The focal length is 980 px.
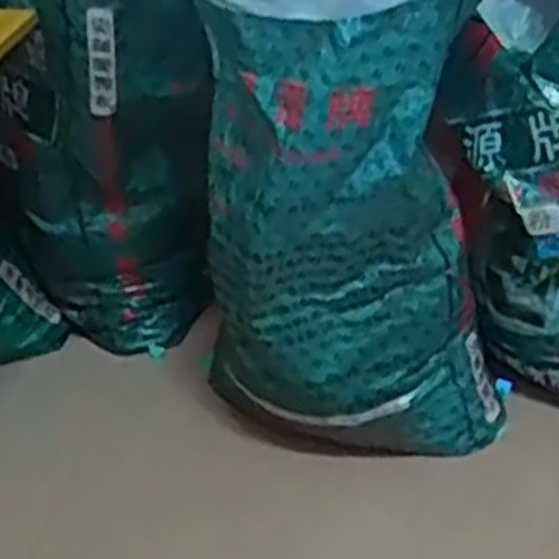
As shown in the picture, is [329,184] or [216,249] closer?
[329,184]

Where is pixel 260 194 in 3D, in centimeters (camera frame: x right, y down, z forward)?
(-1.9, -8.3, 96.7)

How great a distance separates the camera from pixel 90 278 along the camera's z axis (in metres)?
1.33

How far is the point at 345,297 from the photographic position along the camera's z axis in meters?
1.06

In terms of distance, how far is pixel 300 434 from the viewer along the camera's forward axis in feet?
4.02

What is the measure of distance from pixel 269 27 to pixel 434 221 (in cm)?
28.3

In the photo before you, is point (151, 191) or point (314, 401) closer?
point (314, 401)

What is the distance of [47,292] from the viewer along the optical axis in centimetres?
134.3

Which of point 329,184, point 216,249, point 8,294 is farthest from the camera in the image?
point 8,294

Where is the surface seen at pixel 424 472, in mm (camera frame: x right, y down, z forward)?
(181, 241, 1209)

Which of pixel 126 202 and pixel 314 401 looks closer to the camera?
pixel 314 401

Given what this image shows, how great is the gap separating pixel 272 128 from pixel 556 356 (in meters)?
0.47

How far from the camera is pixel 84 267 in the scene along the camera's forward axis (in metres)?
1.32

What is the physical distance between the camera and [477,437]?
1180mm

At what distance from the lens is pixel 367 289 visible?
106.6 cm

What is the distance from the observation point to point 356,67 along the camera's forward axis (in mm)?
889

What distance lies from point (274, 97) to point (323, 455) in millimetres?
494

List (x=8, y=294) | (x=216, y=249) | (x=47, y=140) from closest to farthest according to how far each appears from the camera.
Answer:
(x=216, y=249), (x=47, y=140), (x=8, y=294)

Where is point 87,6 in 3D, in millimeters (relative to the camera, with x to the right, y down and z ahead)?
(-204, -291, 1071)

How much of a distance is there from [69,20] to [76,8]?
0.02 m

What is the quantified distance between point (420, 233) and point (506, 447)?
0.32 meters

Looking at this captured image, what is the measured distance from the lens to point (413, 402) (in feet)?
3.73

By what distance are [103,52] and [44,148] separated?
0.18 m
